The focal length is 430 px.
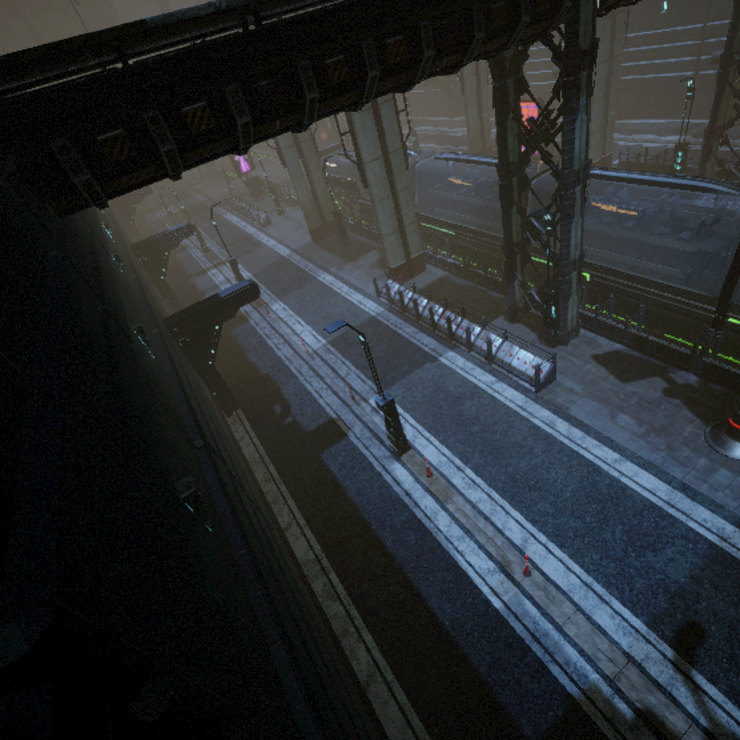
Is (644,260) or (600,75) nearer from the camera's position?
(644,260)

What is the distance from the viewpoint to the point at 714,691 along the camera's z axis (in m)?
8.23

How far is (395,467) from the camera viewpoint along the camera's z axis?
1423cm

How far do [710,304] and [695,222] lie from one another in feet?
35.9

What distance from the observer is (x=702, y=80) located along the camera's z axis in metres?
29.7

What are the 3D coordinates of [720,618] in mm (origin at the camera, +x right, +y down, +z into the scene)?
(7521, 5319, 9026)

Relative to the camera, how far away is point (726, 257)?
48.8ft

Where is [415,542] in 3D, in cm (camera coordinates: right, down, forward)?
(130, 487, 1211)

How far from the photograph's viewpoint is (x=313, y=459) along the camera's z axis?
50.7ft

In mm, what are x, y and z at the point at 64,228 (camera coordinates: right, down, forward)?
(-5260, -2449, 7441)

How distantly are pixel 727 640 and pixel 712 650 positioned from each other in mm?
384

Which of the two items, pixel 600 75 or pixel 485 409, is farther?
pixel 600 75

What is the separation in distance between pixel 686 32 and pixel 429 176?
2311 centimetres

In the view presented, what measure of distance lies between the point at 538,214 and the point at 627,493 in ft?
28.0

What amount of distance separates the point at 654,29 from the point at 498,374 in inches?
1326

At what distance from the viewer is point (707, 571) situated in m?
9.71

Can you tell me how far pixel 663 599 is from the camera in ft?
31.3

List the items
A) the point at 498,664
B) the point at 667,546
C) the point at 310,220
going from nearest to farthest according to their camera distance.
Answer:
the point at 498,664
the point at 667,546
the point at 310,220

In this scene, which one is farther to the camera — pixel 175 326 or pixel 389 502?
pixel 175 326

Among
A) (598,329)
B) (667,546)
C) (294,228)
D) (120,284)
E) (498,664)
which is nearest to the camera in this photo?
(498,664)

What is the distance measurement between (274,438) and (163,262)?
50.6 feet

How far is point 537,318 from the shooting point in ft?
59.8

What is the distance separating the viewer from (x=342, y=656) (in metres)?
10.4
